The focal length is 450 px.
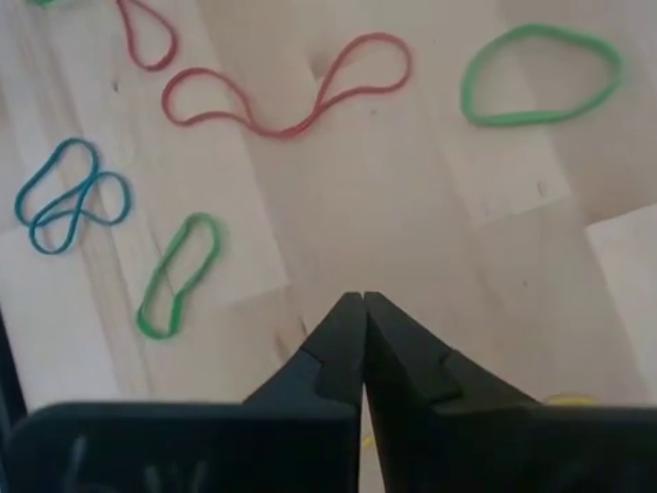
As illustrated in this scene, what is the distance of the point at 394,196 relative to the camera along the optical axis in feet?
0.723

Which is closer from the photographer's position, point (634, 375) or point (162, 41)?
point (634, 375)

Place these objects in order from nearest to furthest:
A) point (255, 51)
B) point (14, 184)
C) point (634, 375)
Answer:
1. point (634, 375)
2. point (255, 51)
3. point (14, 184)

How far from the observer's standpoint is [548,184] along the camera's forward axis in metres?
0.207

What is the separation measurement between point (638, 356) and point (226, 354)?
7.68 inches

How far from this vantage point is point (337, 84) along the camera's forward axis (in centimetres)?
22.7

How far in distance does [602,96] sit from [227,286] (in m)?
0.202

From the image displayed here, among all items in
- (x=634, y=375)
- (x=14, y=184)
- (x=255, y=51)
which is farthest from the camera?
(x=14, y=184)

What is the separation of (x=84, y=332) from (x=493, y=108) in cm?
25.2

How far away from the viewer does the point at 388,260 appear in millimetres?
221

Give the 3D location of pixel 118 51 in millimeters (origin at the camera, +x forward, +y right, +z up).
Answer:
(253, -122, 113)

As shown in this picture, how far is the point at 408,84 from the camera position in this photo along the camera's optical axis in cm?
22.0

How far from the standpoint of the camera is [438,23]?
21.8 centimetres

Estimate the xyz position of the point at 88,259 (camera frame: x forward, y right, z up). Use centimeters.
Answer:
(25.4, -14.0, -0.8)

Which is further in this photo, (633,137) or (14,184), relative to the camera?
(14,184)

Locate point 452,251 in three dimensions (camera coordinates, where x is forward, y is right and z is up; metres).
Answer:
(0.215, 0.059, -0.002)

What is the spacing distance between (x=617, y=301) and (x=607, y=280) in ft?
0.035

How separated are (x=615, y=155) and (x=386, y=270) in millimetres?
115

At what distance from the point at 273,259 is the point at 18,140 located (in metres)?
0.180

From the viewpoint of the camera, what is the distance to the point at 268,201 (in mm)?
233

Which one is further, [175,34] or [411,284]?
[175,34]

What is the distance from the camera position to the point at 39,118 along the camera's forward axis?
10.34 inches

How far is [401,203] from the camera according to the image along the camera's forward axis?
220 millimetres
